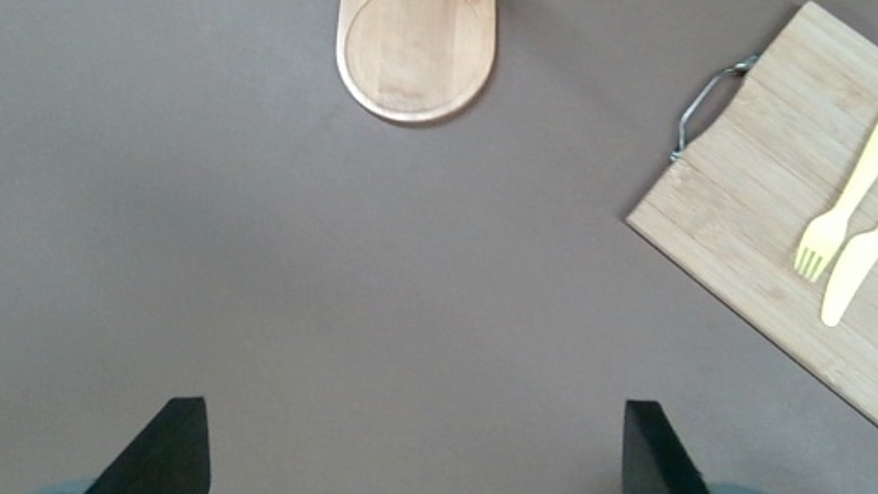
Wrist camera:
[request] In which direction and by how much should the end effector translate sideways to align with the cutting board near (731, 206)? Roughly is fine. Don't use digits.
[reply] right: twenty-two centimetres
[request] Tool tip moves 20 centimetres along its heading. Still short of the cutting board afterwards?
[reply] yes
